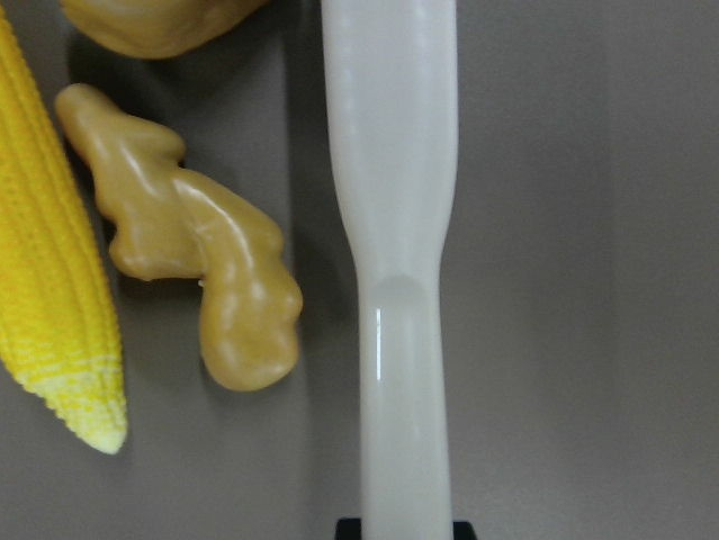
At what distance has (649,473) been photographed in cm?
23.5

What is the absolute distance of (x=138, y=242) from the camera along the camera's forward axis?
0.188 m

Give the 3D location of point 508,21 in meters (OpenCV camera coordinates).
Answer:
(0.062, -0.104, 0.217)

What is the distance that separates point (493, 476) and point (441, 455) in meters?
0.110

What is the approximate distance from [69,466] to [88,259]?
9.7cm

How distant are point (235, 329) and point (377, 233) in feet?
0.255

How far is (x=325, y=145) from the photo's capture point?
216 mm

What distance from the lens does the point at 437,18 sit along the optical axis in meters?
0.142

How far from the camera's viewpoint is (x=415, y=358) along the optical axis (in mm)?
136

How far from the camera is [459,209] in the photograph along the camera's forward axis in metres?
0.221

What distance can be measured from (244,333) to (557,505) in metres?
0.160

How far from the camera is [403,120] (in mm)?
139

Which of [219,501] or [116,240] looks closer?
[116,240]

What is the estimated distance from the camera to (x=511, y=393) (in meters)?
0.228

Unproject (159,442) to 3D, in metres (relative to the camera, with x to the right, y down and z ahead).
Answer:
(-0.085, 0.073, 0.221)

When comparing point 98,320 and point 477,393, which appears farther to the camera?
point 477,393

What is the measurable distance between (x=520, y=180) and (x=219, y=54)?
0.135 m

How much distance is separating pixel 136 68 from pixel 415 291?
15.4cm

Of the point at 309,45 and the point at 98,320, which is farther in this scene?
the point at 309,45

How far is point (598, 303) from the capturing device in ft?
0.748

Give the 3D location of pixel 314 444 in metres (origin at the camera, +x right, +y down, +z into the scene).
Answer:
(-0.019, 0.075, 0.224)
